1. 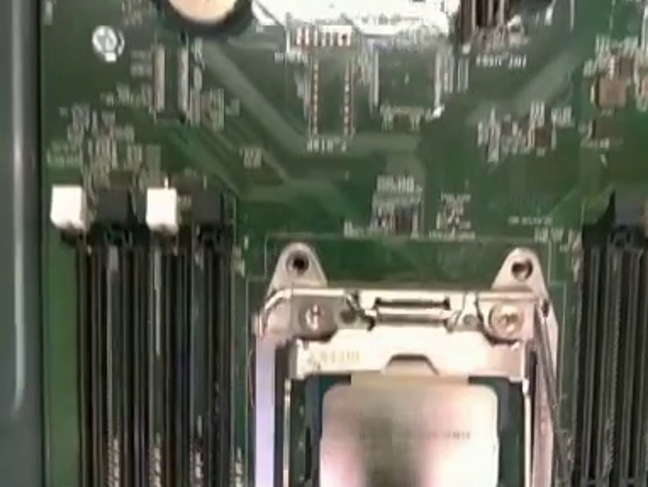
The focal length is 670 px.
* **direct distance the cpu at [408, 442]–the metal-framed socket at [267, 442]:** 3.5 cm.
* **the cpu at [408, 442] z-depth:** 16.2 cm.
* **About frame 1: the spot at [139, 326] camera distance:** 16.8 cm.
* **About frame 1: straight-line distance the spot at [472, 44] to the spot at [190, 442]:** 12.2 cm.
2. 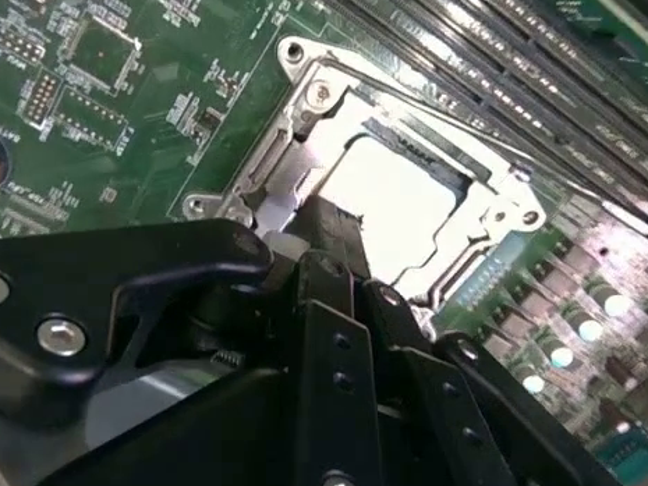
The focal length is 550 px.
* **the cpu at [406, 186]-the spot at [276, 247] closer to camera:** The spot at [276, 247].
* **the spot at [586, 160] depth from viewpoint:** 18.3 cm.
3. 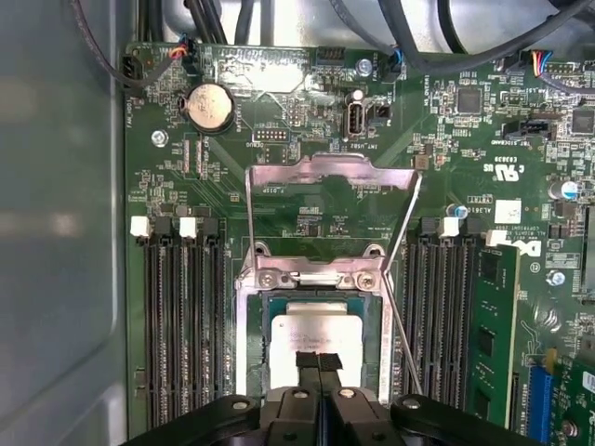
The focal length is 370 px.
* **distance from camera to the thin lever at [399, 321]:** 18.2 cm.
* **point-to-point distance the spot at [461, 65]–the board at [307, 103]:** 7.3 cm.
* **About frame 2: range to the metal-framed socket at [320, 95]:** 16.1 cm.
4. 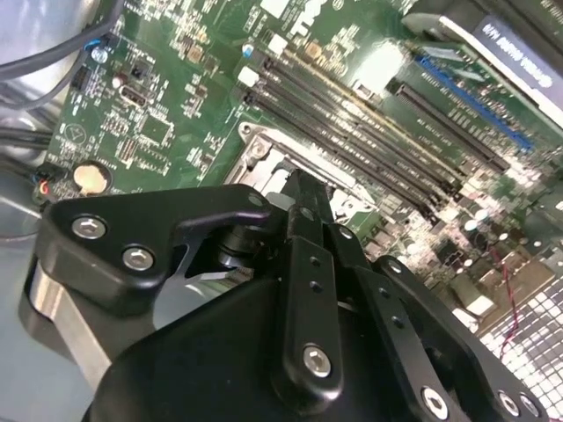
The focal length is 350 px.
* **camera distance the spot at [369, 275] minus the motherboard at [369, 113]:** -10.7 cm.
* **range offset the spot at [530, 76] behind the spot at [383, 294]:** 3.6 cm.
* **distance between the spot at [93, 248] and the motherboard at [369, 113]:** 17.7 cm.
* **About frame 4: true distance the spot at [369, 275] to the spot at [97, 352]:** 6.9 cm.
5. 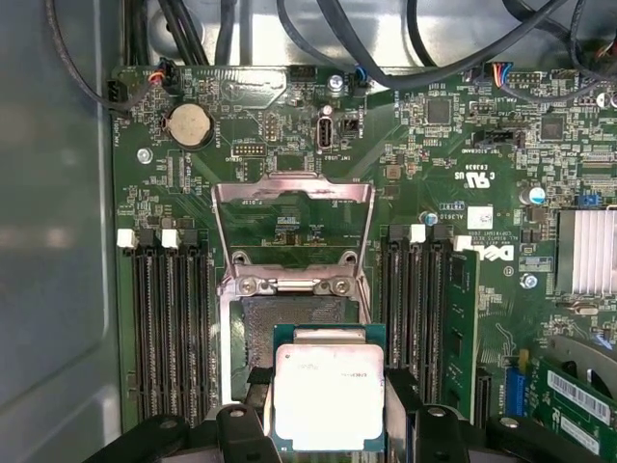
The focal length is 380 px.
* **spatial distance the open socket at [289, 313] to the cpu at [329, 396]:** 5.7 cm.
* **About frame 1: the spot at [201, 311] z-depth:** 16.7 cm.
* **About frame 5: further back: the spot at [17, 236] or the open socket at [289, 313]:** The open socket at [289, 313].
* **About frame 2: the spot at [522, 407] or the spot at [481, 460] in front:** The spot at [481, 460].
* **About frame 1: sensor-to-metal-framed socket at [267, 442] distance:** 16.8 cm.
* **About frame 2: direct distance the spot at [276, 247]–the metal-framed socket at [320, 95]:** 5.6 cm.
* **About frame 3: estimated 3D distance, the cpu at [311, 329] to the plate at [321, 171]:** 7.3 cm.
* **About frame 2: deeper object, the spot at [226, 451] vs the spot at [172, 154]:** The spot at [172, 154].
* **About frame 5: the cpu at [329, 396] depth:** 14.2 cm.
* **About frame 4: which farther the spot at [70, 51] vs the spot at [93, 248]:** The spot at [70, 51].
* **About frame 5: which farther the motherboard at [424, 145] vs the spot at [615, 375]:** The motherboard at [424, 145].
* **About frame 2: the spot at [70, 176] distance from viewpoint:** 16.9 cm.
